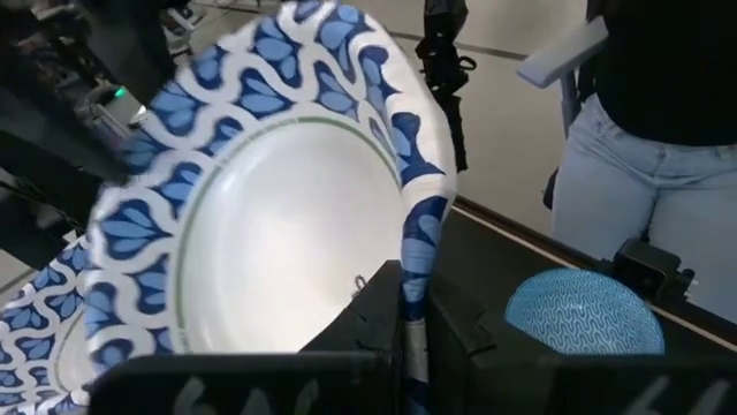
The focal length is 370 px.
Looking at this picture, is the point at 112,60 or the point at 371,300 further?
the point at 112,60

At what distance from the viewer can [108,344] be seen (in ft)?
0.56

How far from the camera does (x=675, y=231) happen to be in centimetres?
64.8

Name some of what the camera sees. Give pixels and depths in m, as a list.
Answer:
- person (645, 173): 0.680 m

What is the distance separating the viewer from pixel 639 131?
670 mm

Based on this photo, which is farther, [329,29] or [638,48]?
[638,48]

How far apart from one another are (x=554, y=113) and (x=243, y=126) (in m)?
1.97

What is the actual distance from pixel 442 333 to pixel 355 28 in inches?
4.24

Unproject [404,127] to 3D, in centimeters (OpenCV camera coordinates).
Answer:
(0.9, -2.3, 10.1)

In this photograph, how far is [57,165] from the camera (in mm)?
386

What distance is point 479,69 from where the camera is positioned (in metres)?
2.32

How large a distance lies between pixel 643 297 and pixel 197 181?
0.41 metres

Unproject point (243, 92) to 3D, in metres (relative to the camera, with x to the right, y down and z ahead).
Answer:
(-0.059, -0.055, 0.171)

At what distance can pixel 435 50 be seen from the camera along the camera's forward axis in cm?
68.4

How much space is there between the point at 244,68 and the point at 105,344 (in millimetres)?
140

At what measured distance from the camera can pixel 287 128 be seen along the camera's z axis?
174 millimetres

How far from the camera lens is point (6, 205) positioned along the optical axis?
0.68 metres

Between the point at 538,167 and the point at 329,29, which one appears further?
the point at 538,167
